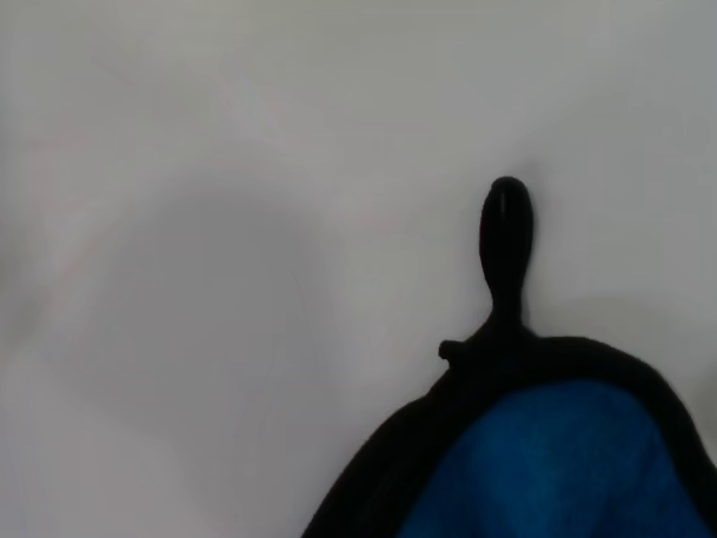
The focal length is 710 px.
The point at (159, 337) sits 0.194 m from the camera.
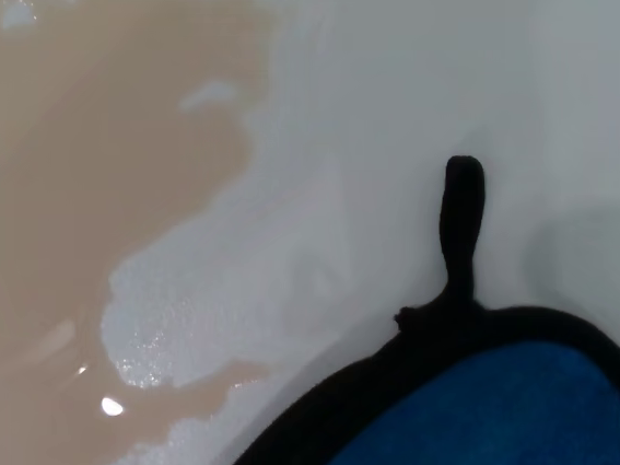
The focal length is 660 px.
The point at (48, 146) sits 0.186 m from the camera.
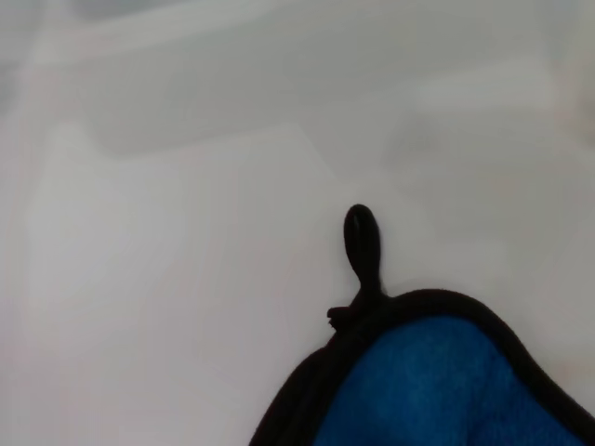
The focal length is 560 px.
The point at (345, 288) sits 0.200 m from the camera.
